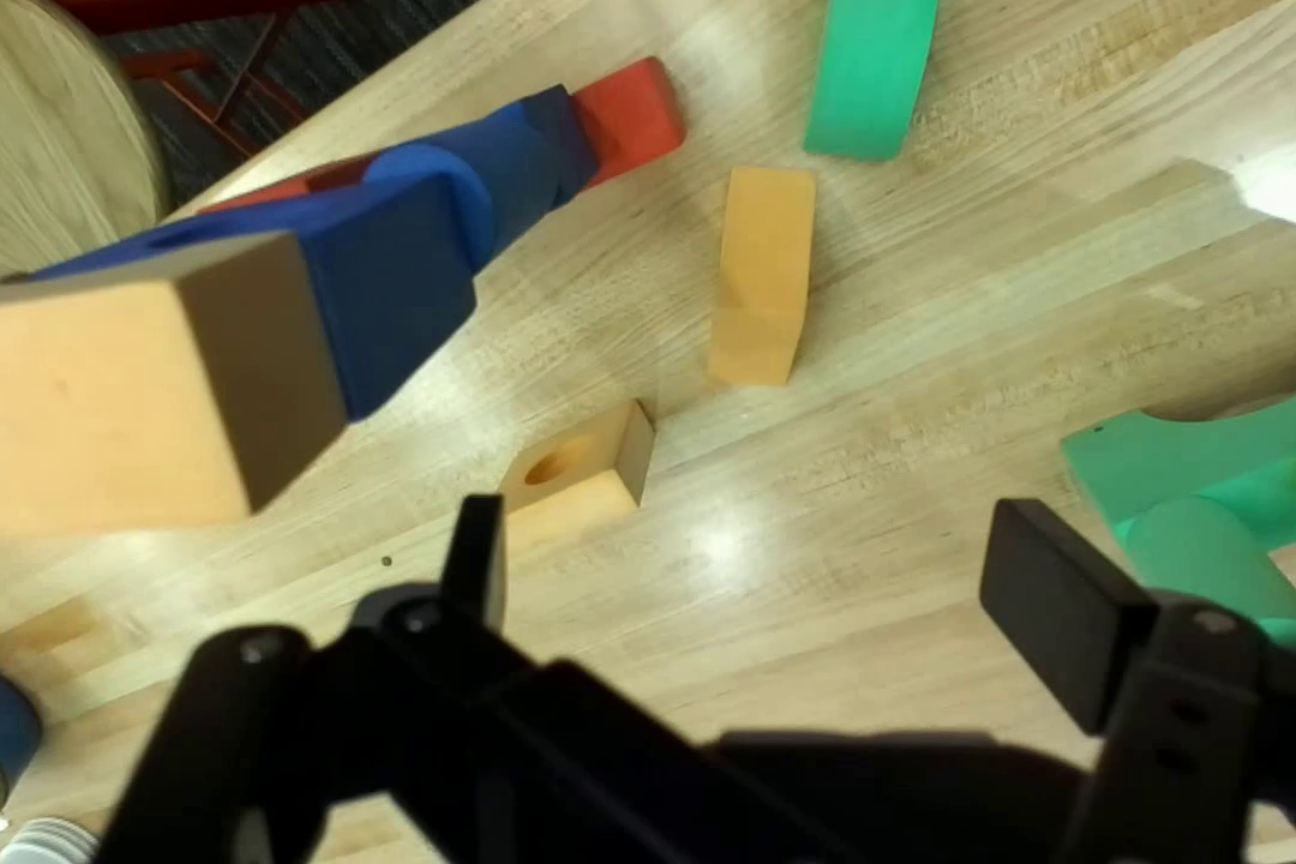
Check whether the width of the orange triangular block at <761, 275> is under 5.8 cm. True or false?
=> True.
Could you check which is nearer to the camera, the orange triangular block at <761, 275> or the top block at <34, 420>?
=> Looks like the top block.
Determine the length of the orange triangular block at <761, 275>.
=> Roughly 9.6 cm at its longest.
